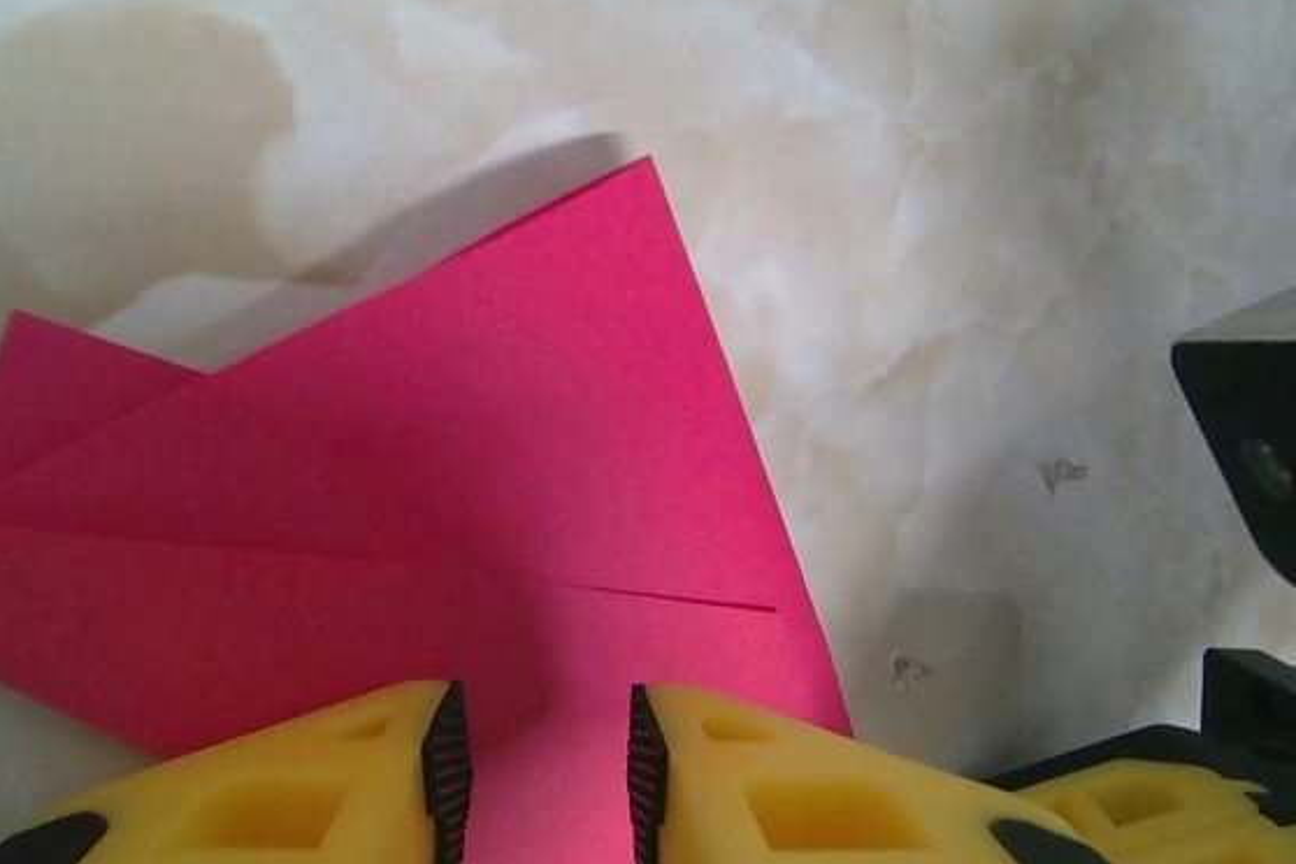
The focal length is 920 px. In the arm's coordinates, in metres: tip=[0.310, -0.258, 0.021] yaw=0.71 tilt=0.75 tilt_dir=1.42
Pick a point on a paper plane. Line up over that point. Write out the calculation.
Paper plane: at (416, 500)
Where the gripper would land: (510, 706)
Error right in the picture ≈ -0.012 m
Error up in the picture ≈ 0.023 m
Picture right, in the arm's axes = (cos(yaw), sin(yaw)) = (cos(0.71), sin(0.71)) = (0.758, 0.652)
Picture up, in the arm's axes = (-sin(yaw), cos(yaw)) = (-0.652, 0.758)
Move = error right × picture right + error up × picture up = -0.012 × (0.758, 0.652) + 0.023 × (-0.652, 0.758) = (-0.024, 0.010) m
Target = tip + move = (0.310, -0.258) + (-0.024, 0.010) = (0.286, -0.248) m
Length of the move = √((-0.024)² + 0.010²) = 0.026 m
Already lined up (within 0.02 m)? 0.026 ≥ 0.02, so no
